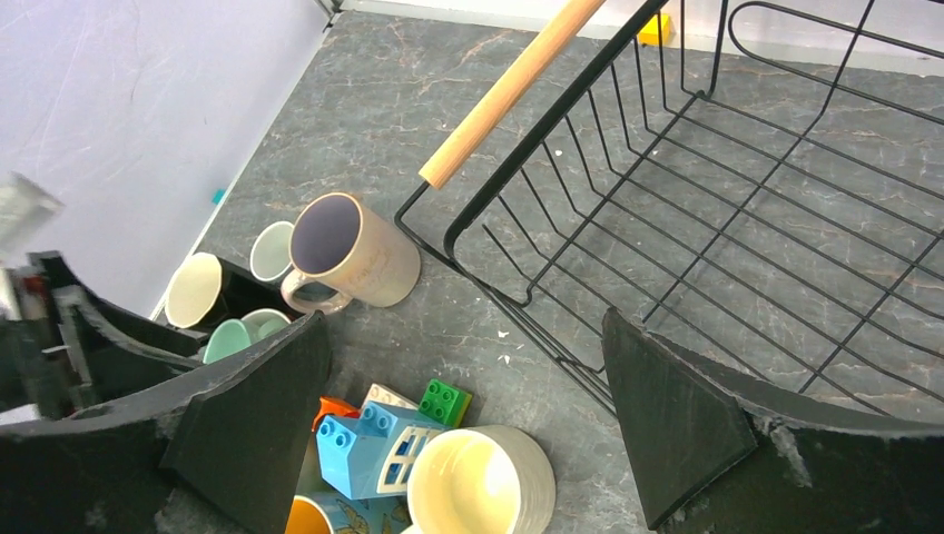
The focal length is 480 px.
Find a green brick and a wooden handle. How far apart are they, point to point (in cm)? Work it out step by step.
Green brick: at (443, 405), depth: about 42.9 cm
Wooden handle: at (470, 127), depth: about 31.2 cm
Gap across the image: about 21.5 cm
Depth gap = 42.9 - 31.2 = 11.7 cm
Straight-line distance = sqrt(gap across the image^2 + depth gap^2) = sqrt(21.5^2 + 11.7^2) = 24.5 cm
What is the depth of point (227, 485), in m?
0.087
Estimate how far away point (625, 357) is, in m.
0.128
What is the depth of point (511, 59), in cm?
58.7
